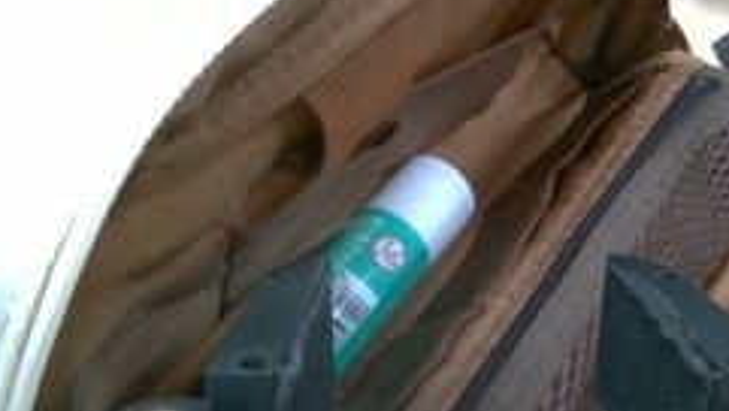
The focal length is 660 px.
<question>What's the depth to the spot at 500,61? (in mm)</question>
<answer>195 millimetres</answer>
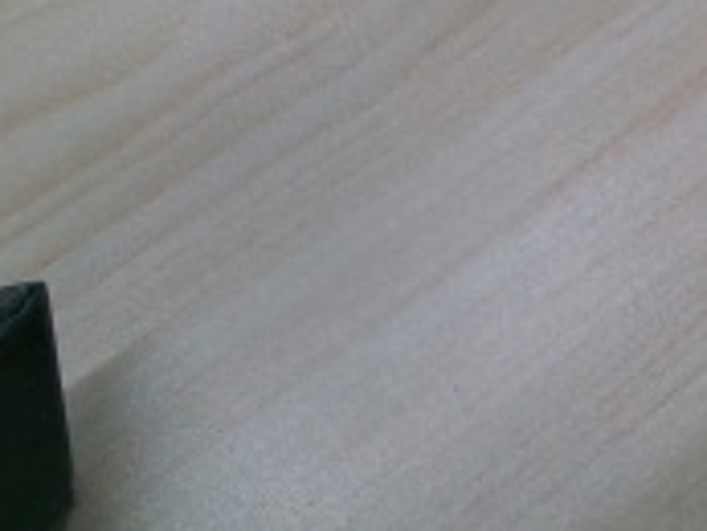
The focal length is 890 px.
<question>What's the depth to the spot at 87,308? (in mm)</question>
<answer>110 millimetres</answer>
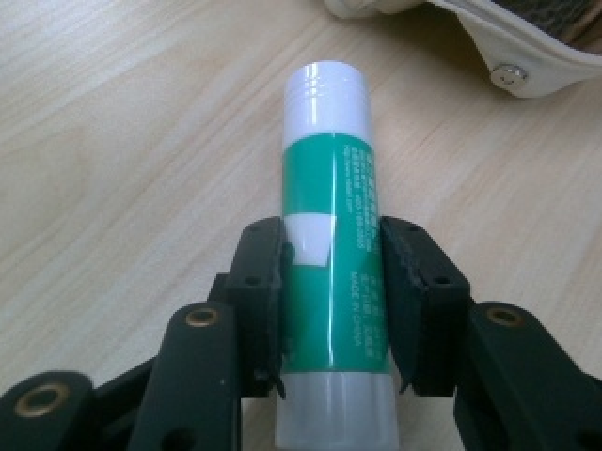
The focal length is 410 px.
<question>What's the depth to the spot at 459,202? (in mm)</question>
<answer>128 millimetres</answer>
